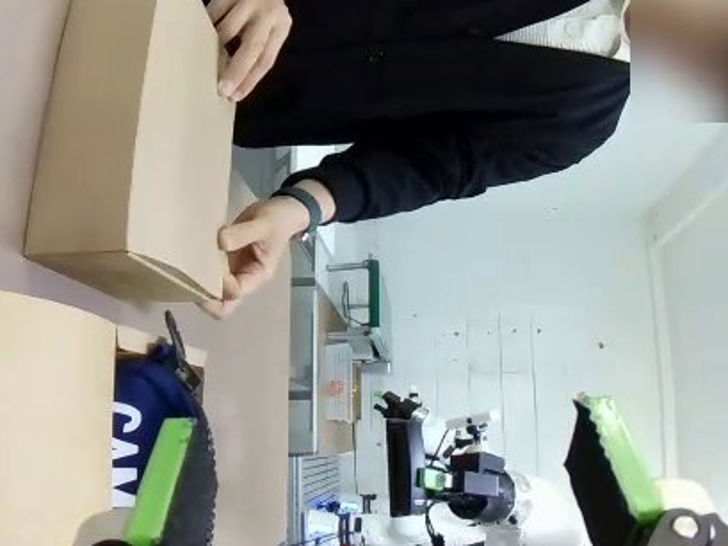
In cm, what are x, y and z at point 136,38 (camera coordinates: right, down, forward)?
(-17.1, -17.6, 44.2)

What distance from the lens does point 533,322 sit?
3994mm

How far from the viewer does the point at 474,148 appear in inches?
32.03

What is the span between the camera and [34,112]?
42.9 cm

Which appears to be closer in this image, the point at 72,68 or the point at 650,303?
the point at 72,68

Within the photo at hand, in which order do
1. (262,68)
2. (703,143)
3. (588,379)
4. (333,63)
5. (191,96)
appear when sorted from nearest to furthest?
(191,96) < (262,68) < (333,63) < (703,143) < (588,379)

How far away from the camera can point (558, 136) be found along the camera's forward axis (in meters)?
0.807

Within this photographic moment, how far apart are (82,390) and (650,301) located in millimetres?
4058

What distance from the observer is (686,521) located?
0.312 ft

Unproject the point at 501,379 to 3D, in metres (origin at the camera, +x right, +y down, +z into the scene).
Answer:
(0.853, 0.667, 3.928)

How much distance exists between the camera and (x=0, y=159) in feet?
1.283

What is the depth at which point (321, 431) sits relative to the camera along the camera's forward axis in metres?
2.066

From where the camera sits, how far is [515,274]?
411.5 centimetres

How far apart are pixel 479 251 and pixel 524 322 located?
561 mm

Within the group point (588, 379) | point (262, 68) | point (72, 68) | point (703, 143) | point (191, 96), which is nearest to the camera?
point (72, 68)

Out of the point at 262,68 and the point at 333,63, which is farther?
the point at 333,63

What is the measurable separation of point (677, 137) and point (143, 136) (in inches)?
136.75

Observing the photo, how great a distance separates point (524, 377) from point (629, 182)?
1.382 m

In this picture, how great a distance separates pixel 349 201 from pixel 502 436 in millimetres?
3344

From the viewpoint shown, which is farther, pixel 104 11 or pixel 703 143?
pixel 703 143

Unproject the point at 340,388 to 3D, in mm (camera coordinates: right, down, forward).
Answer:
(-84, 421, 2320)

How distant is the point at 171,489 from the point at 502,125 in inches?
29.95

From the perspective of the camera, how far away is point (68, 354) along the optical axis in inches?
13.19
